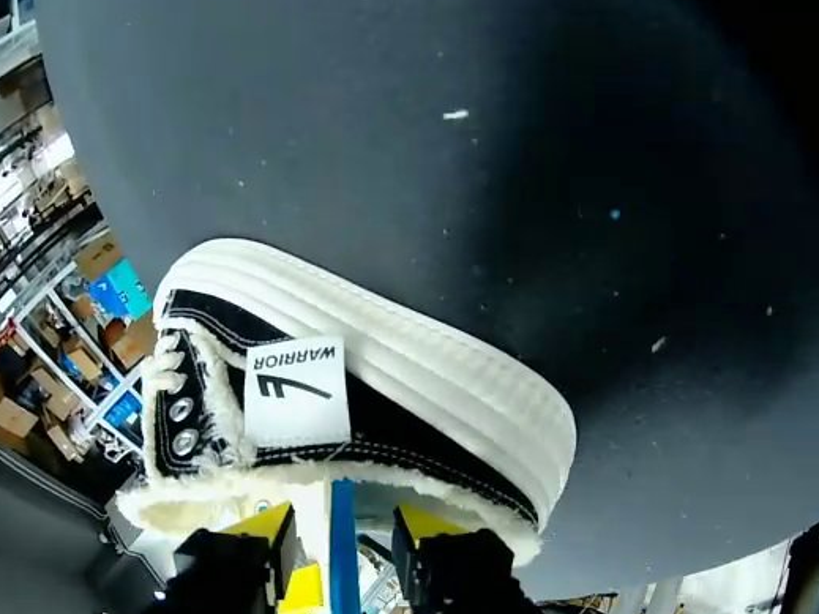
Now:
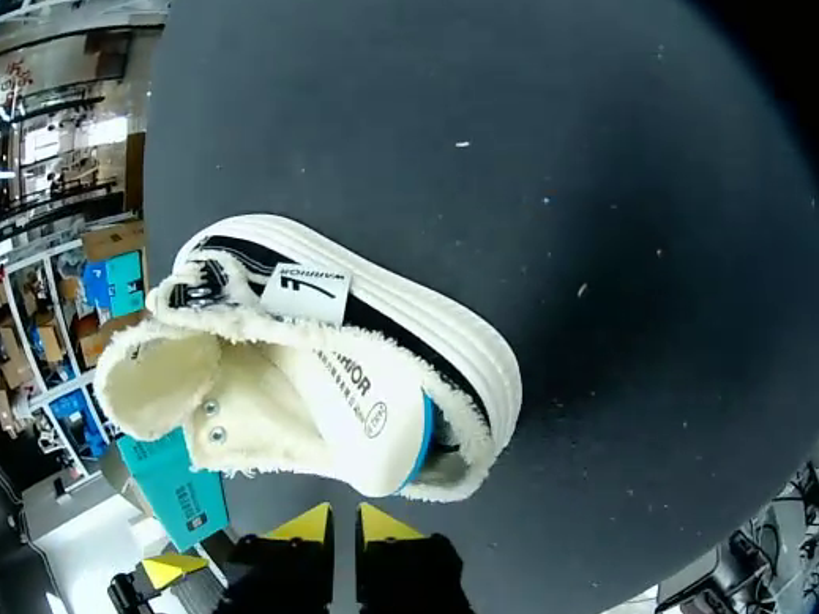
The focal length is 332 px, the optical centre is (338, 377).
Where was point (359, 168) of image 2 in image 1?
[309, 165]
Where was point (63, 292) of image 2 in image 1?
[79, 312]
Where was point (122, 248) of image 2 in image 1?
[117, 256]
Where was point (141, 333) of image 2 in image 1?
[141, 487]
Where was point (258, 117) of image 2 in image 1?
[166, 125]
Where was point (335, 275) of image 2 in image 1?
[322, 349]
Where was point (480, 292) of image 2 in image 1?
[521, 326]
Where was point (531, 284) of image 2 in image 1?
[591, 320]
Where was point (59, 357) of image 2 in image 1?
[97, 372]
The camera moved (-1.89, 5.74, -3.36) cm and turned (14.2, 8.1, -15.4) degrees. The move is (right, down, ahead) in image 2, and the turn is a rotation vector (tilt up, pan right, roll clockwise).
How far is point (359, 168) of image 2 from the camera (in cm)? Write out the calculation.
Match in image 1: (309, 165)
Lens distortion: too large to triangulate
Estimated depth ≈ 14.6 cm
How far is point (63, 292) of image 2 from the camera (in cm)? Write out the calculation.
Match in image 1: (79, 312)
Lens distortion: too large to triangulate
Estimated depth ≈ 183.9 cm
